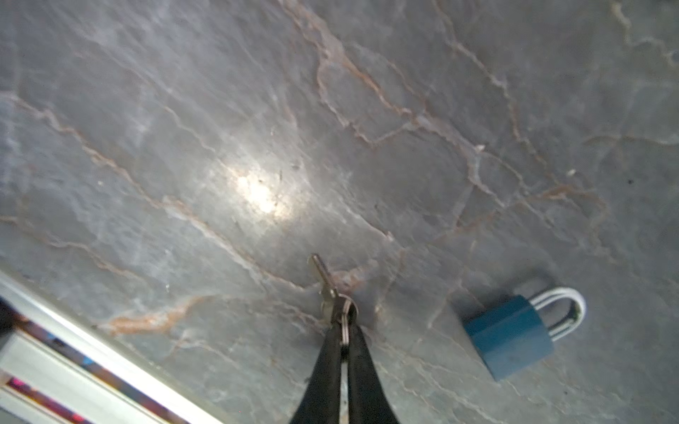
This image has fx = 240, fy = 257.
Query: What's the depth of the blue padlock seen at (510, 337) in this frame? A rough figure will do.
Result: 9 centimetres
Query: Where along the depth axis is the spot at (133, 78), counting from the camera? A rough figure will do.
Result: 7 centimetres
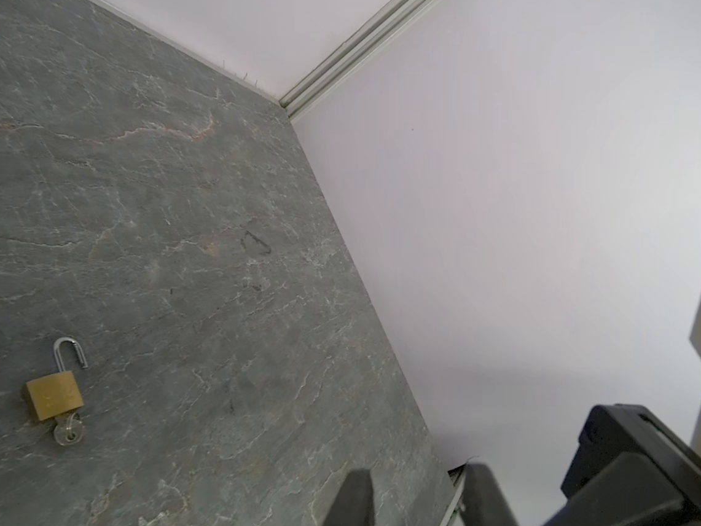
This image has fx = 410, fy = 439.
Query: What's the depth of the key seen at (70, 431) in this frame? A rough figure will do.
Result: 29 centimetres
Query: Where along the depth axis is the brass padlock seen at (55, 395), counting from the camera? A rough figure will do.
Result: 29 centimetres
